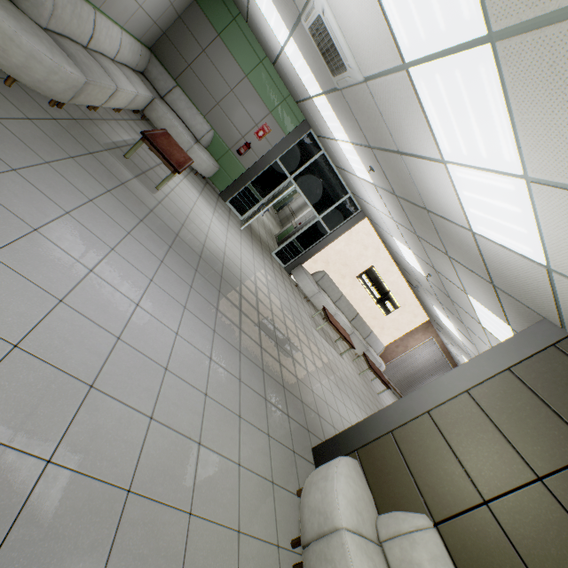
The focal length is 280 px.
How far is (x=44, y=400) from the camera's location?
5.47 feet

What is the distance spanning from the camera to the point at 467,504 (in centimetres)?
263

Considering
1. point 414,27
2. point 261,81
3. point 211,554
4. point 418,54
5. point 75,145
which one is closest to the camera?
point 211,554

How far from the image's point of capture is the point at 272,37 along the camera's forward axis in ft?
18.4

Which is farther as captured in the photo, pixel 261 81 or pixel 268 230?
pixel 268 230

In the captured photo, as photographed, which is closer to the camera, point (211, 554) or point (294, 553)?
point (211, 554)

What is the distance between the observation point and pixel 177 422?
92.8 inches

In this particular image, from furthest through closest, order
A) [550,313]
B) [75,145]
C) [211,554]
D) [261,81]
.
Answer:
[261,81], [75,145], [550,313], [211,554]

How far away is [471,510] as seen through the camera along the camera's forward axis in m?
2.58

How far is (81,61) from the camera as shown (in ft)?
12.4

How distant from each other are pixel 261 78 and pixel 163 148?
418cm

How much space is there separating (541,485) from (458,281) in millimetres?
3436

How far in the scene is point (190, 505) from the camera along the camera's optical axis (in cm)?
201

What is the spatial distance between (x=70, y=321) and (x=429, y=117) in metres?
3.57

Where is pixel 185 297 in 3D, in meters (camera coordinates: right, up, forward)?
(-1.25, -0.18, 3.62)

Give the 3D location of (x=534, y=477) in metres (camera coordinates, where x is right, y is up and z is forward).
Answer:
(2.19, -1.69, 2.48)

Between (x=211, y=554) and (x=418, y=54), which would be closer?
(x=211, y=554)

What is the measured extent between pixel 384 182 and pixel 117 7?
17.5ft

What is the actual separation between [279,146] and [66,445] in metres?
8.25

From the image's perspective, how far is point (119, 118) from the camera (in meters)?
5.54

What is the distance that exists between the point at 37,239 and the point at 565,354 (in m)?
5.05

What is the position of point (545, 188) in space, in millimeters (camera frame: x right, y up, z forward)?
(1868, 682, 2029)

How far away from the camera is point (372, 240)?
33.0 feet
